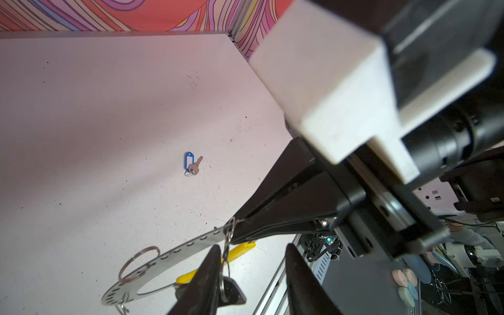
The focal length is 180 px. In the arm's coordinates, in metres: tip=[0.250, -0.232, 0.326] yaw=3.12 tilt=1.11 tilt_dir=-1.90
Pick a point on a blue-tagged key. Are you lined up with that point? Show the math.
Blue-tagged key: pixel (190, 161)
Spot straight below the gripper: (161, 268)
Error right in the image: about 0.011 m
Error up in the image: about 0.212 m
Image right, in the arm's axes = (cos(yaw), sin(yaw)) = (cos(3.12), sin(3.12)) = (-1.000, 0.022)
Image up, in the arm's axes = (-sin(yaw), cos(yaw)) = (-0.022, -1.000)
Move = error right * image right + error up * image up = 0.011 * (-1.000, 0.022) + 0.212 * (-0.022, -1.000) = (-0.016, -0.212) m
Goal = tip + move = (0.250, -0.232) + (-0.016, -0.212) = (0.234, -0.444) m
Distance to move = sqrt((-0.016)^2 + (-0.212)^2) = 0.213 m
Lined up (within 0.02 m)? 0.213 >= 0.02, so no
